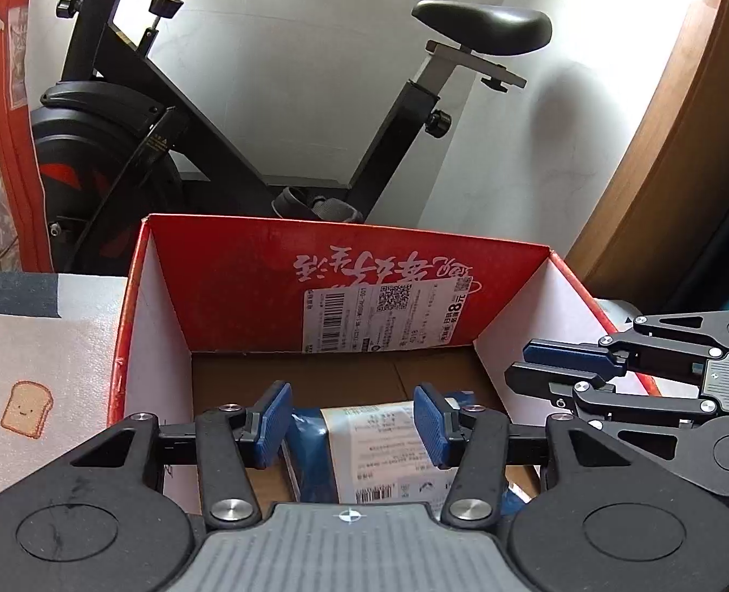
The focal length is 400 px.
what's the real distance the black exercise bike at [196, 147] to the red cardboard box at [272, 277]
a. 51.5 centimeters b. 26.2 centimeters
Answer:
a. 51.5 centimeters
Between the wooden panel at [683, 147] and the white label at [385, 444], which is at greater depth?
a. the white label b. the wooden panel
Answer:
b. the wooden panel
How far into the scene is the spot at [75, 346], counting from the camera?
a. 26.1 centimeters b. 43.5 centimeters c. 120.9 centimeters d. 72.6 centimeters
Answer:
a. 26.1 centimeters
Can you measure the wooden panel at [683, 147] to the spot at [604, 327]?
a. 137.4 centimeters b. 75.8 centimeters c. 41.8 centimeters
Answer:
c. 41.8 centimeters
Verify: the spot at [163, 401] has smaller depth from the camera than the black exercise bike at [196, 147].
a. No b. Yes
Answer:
b. Yes
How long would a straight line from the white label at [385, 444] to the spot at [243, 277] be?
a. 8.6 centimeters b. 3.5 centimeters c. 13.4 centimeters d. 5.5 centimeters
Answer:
c. 13.4 centimeters
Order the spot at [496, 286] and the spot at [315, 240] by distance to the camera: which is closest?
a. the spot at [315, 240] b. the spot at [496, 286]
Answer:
a. the spot at [315, 240]
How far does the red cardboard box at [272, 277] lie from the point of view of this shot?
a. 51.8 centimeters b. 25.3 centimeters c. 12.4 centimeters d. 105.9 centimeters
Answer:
b. 25.3 centimeters
